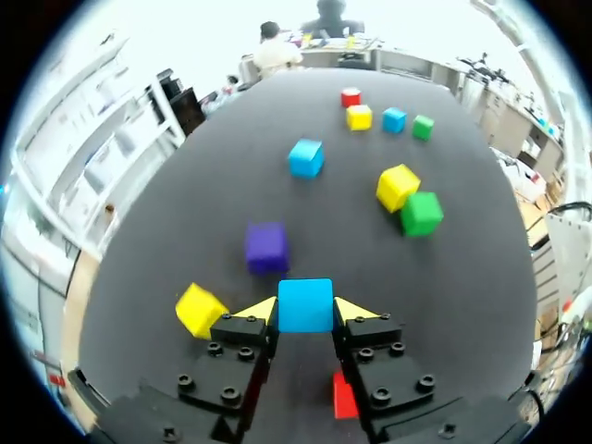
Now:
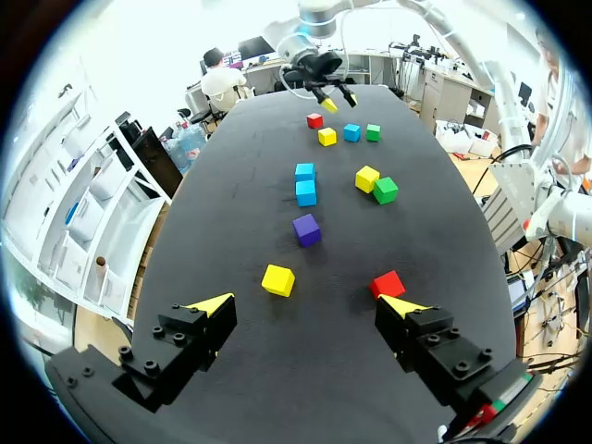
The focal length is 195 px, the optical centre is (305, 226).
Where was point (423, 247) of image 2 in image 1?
[448, 326]
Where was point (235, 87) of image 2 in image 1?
[288, 63]
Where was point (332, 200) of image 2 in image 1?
[334, 205]
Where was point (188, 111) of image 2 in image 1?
[236, 78]
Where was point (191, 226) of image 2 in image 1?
[162, 195]
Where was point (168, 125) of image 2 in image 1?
[215, 89]
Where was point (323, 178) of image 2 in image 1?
[334, 173]
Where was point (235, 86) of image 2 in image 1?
[288, 62]
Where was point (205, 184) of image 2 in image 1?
[197, 150]
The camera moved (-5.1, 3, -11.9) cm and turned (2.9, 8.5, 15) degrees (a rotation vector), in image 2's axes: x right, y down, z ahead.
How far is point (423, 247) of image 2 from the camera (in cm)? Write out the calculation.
Match in image 1: (448, 326)
Lens distortion: too large to triangulate
Depth by eye: about 25.4 cm
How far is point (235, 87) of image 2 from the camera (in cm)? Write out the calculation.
Match in image 1: (288, 63)
Lens distortion: too large to triangulate
Depth by eye: about 157.9 cm
